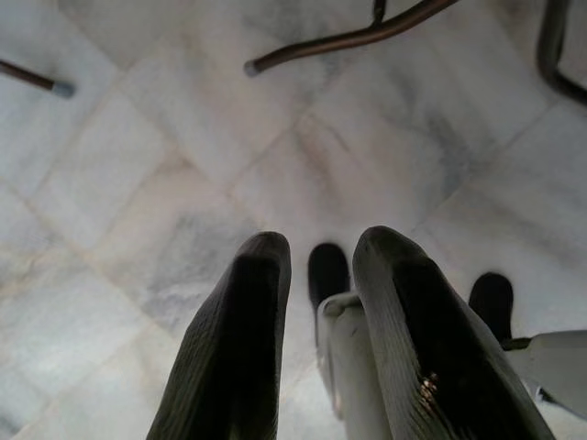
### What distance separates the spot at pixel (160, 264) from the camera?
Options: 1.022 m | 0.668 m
0.668 m

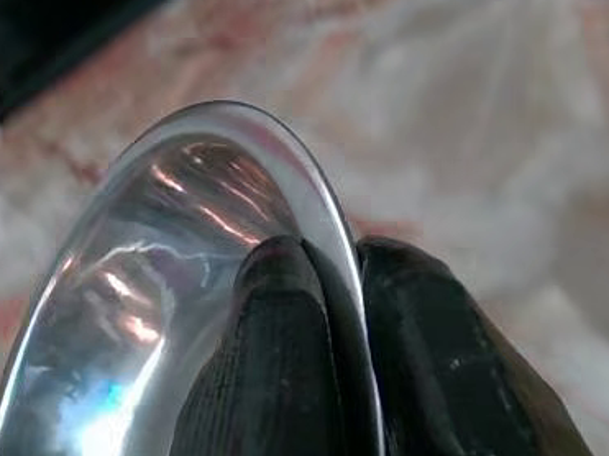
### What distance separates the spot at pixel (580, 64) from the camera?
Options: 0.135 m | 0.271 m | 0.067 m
0.271 m

